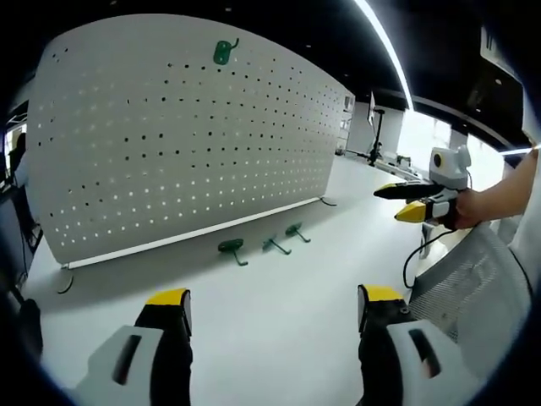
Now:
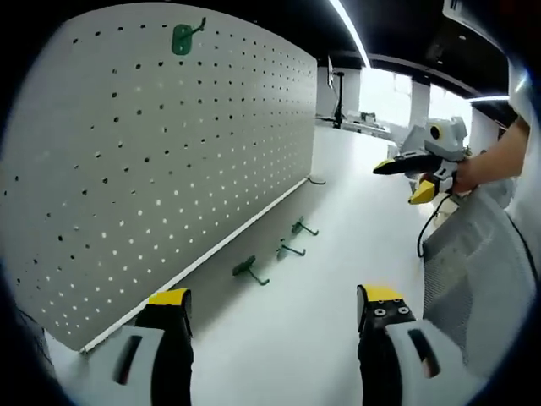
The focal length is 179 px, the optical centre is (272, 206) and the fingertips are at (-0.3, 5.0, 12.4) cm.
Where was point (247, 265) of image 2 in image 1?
[234, 246]
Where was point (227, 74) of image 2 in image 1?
[255, 86]
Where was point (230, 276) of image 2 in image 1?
[216, 250]
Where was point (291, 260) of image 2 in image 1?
[275, 254]
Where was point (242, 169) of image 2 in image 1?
[255, 168]
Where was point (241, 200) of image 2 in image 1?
[247, 194]
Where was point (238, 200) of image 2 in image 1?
[245, 193]
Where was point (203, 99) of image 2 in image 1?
[232, 102]
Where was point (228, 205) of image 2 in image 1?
[234, 195]
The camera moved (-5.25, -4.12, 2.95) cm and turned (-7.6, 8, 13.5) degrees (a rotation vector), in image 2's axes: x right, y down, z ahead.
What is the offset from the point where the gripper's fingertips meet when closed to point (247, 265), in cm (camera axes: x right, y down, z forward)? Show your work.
Match in image 1: (234, 246)
Lens distortion: small
Without the rotation = (234, 246) rotated by (7.6, -8, -13.5) degrees = (216, 234)
Shift in x = 216 - 247 = -31 px
Pixels from centre = 216 - 272 = -56 px
Depth = (focal length × move right - pixels from centre × move ahead) / shift = (179 × (-5.25) - (-56) × 2.95) / (-31) = (-939.75 - (-165.2)) / (-31) = -774.55 / (-31) = 25.0 cm
Right of the camera ≈ -3.7 cm
Down from the camera ≈ 8.6 cm
From the fingertips = (right, down, depth) - fingertips = (-3.7, 8.6, 25.0) - (-0.3, 5.0, 12.4) = (-3.4, 3.6, 12.6) cm
Would closing now pinch that exact spot? no
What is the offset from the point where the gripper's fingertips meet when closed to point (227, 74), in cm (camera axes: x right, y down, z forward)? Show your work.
Match in image 1: (255, 86)
Lens distortion: large, but it mostly cancels out here
Without the rotation = (255, 86) rotated by (7.6, -8, -13.5) degrees = (191, 55)
Shift in x = 191 - 227 = -36 px
Pixels from centre = 191 - 272 = -81 px
Depth = (focal length × move right - pixels from centre × move ahead) / shift = (179 × (-5.25) - (-81) × 2.95) / (-36) = (-939.75 - (-238.95)) / (-36) = -700.8 / (-36) = 19.5 cm
Right of the camera ≈ -6.3 cm
Down from the camera ≈ -18.7 cm
From the fingertips = (right, down, depth) - fingertips = (-6.3, -18.7, 19.5) - (-0.3, 5.0, 12.4) = (-6.0, -23.7, 7.1) cm
Would closing now pinch that exact spot? no
